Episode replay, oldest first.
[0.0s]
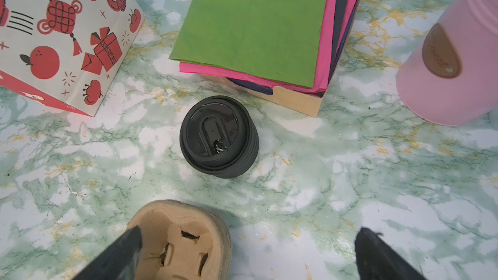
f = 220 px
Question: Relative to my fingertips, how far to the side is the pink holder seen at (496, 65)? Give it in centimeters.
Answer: right by 21.5

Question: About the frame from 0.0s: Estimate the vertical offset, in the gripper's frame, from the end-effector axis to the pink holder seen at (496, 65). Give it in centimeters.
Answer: up by 3.7

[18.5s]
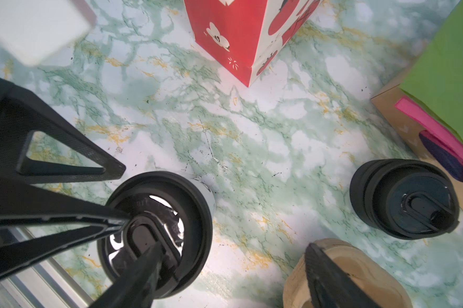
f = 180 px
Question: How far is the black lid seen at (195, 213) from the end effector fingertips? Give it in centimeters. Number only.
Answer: 4.5

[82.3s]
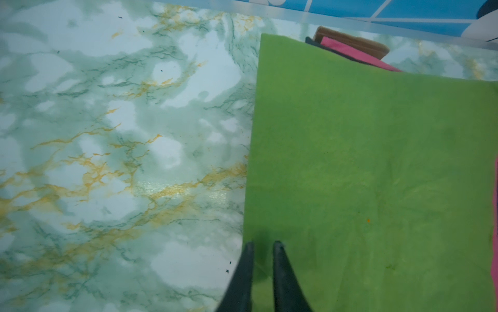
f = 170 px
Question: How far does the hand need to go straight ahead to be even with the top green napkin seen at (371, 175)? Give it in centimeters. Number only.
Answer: 3.7

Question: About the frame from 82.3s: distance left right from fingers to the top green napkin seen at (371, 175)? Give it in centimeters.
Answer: right by 7.6

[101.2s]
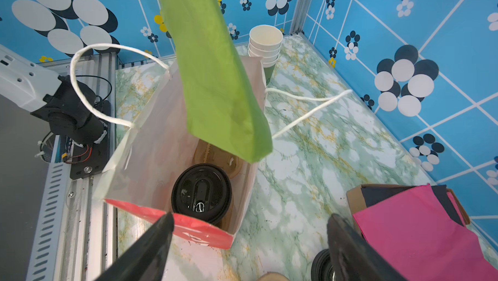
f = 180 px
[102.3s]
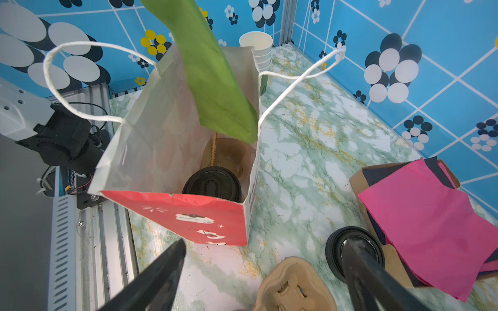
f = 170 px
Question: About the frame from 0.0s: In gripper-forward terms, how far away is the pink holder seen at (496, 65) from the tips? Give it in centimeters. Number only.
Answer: 12.2

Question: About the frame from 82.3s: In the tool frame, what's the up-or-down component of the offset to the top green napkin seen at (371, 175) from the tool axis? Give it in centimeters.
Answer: up by 2.0

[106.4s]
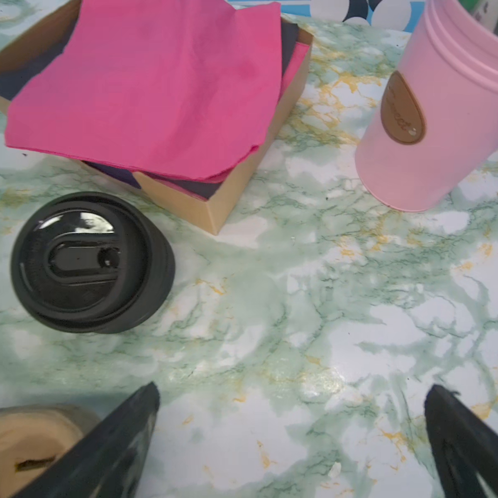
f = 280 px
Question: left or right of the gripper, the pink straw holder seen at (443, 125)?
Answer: right

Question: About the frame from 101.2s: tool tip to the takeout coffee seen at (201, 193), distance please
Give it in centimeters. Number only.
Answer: 19.3

